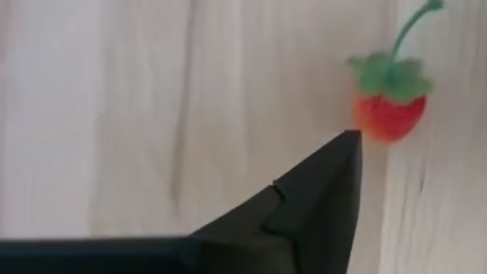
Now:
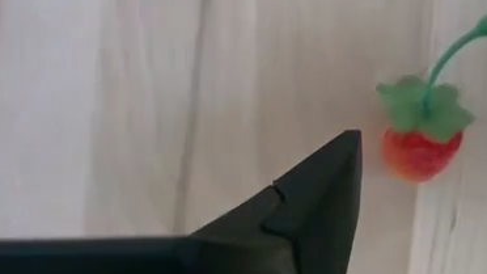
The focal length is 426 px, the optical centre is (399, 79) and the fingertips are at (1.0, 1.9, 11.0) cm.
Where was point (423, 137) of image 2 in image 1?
[389, 101]
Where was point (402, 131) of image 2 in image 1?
[370, 96]
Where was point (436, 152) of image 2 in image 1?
[402, 115]
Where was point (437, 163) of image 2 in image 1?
[404, 125]
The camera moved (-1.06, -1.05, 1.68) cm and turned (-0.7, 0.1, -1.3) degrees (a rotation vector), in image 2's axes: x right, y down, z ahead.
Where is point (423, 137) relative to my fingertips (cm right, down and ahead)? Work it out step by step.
In image 1: (389, 101)
Lens distortion: small
Without the rotation = (389, 101) rotated by (0.7, -0.1, 1.3) degrees = (388, 96)
Parallax in y = 96 - 137 = -41 px
Pixels from centre = 96 - 79 = 17 px
Depth = (focal length · move down - pixels from centre · move ahead) / parallax = (426 · (-1.05) - 17 · 1.68) / (-41) = (-447.3 - 28.56) / (-41) = -475.86 / (-41) = 11.6 cm
Right of the camera = (x - centre x) · depth / focal length = (423 - 399) · 11.6 / 426 = 0.7 cm
Down from the camera = (y - centre y) · depth / focal length = (137 - 79) · 11.6 / 426 = 1.6 cm
Offset = (right, down, depth) - fingertips = (0.7, 1.6, 11.6) - (1.0, 1.9, 11.0) = (-0.3, -0.3, 0.6) cm
Between the fingers? maybe
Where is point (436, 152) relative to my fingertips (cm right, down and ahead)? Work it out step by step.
In image 1: (402, 115)
Lens distortion: small
Without the rotation = (402, 115) rotated by (0.7, -0.1, 1.3) degrees = (400, 110)
Parallax in y = 110 - 152 = -42 px
Pixels from centre = 110 - 79 = 31 px
Depth = (focal length · move down - pixels from centre · move ahead) / parallax = (426 · (-1.05) - 31 · 1.68) / (-42) = (-447.3 - 52.08) / (-42) = -499.38 / (-42) = 11.9 cm
Right of the camera = (x - centre x) · depth / focal length = (436 - 399) · 11.9 / 426 = 1.0 cm
Down from the camera = (y - centre y) · depth / focal length = (152 - 79) · 11.9 / 426 = 2.0 cm
Offset = (right, down, depth) - fingertips = (1.0, 2.0, 11.9) - (1.0, 1.9, 11.0) = (0.0, 0.1, 0.9) cm
Between the fingers? maybe
